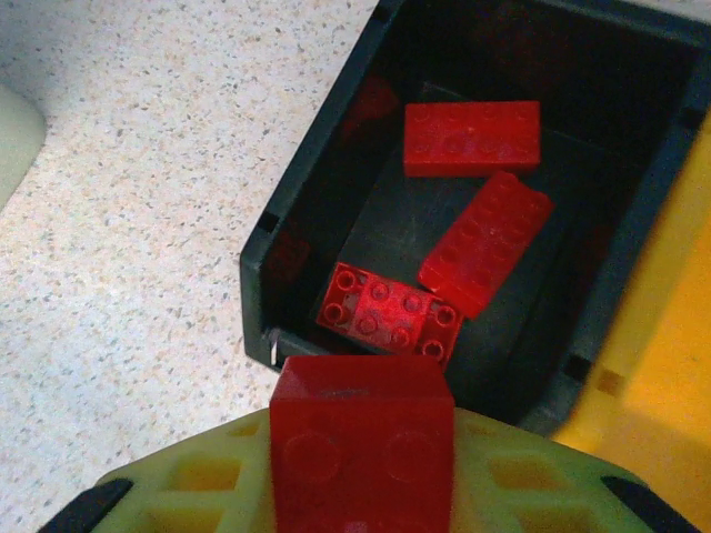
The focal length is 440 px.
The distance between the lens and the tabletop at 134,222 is 25.5 cm.
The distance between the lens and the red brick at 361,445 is 7.3 cm.
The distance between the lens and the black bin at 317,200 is 17.3 cm.
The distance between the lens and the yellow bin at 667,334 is 19.8 cm.
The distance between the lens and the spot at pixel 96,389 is 24.2 cm.
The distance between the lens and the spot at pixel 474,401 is 20.4 cm.
